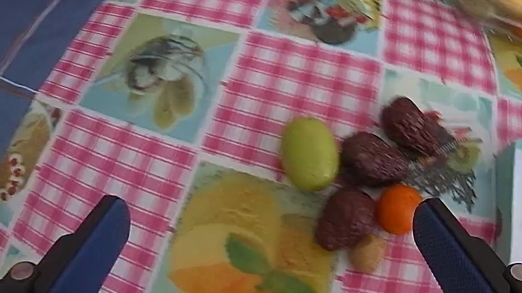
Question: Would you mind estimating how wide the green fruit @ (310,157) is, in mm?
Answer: 37 millimeters.

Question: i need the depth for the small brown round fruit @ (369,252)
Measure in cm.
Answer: 18.9 centimeters.

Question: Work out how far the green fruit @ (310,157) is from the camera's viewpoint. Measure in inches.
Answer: 8.3 inches.

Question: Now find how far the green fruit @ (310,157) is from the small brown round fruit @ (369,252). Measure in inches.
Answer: 2.8 inches.

